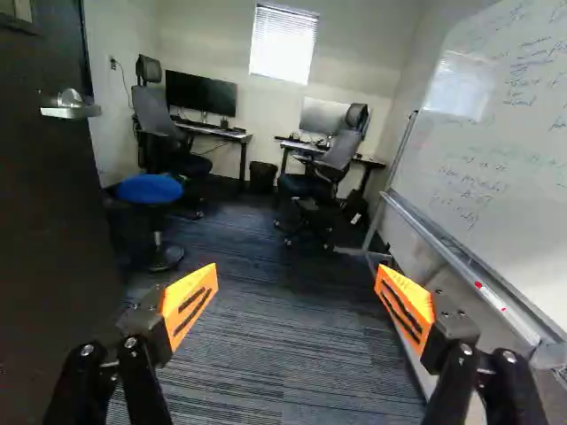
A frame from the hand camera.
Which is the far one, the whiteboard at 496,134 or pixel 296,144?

Pixel 296,144

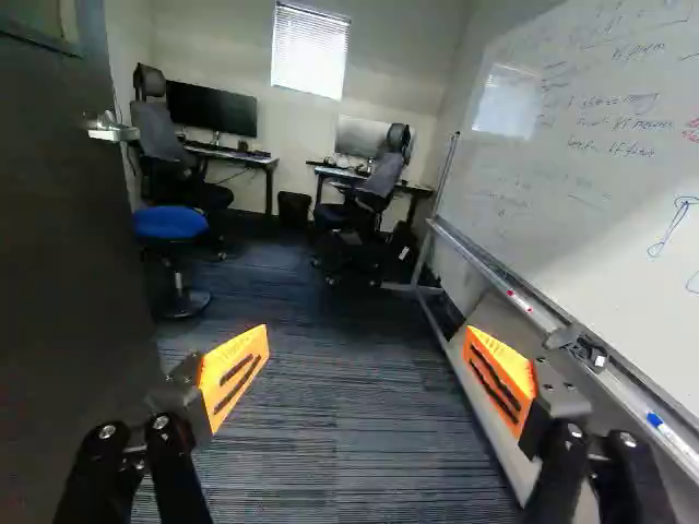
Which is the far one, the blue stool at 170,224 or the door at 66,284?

The blue stool

